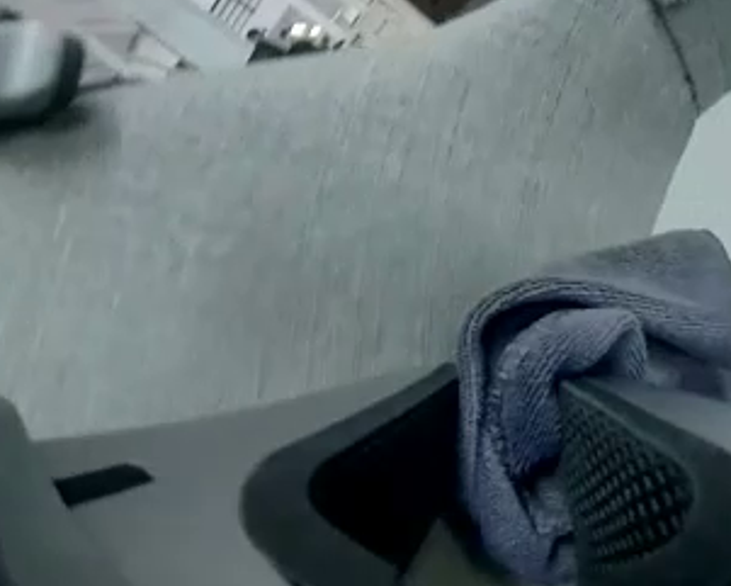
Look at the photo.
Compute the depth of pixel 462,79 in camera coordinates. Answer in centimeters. The depth is 13 centimeters.
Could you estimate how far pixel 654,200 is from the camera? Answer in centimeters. That's 14 centimeters.
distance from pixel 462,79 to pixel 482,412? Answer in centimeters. About 12 centimeters, straight-line.
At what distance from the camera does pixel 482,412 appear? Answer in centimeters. Pixel 482,412 sits about 9 centimeters away.
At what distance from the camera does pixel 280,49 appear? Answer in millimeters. The camera is 1436 millimeters from pixel 280,49.
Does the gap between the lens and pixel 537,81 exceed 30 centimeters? no
